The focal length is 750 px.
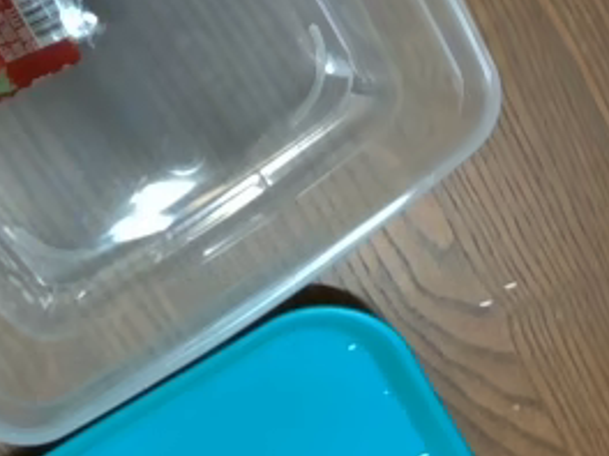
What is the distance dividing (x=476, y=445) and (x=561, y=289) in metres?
0.089

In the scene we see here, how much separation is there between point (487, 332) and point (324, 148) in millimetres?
123

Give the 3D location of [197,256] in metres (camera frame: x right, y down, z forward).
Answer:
(-0.046, 0.013, 0.320)

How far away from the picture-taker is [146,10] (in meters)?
0.296

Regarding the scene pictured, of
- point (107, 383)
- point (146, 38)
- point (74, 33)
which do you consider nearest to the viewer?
point (74, 33)

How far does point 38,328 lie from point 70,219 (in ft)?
0.160

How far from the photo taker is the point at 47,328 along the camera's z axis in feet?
1.028

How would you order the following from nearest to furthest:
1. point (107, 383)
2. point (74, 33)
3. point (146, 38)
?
1. point (74, 33)
2. point (146, 38)
3. point (107, 383)

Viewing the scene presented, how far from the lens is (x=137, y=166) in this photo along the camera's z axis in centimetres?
30.7

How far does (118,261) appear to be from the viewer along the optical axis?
1.029ft

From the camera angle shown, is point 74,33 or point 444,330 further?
point 444,330

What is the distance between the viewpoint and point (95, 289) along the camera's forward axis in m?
0.314

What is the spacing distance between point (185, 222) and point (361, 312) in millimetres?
90

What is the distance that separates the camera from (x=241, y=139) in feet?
1.030

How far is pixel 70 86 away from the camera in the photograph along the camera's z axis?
0.295 meters

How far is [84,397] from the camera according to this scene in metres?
0.319

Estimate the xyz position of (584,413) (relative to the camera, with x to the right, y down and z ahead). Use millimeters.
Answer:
(144, 96, 383)

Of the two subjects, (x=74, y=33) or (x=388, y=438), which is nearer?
(x=74, y=33)

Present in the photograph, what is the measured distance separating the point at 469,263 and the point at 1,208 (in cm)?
20.7

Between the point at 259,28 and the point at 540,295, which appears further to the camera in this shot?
the point at 540,295

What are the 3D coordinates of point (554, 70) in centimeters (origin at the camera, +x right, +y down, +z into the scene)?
(11.2, -7.1, 34.1)

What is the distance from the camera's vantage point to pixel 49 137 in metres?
0.297

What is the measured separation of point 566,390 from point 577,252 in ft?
0.238
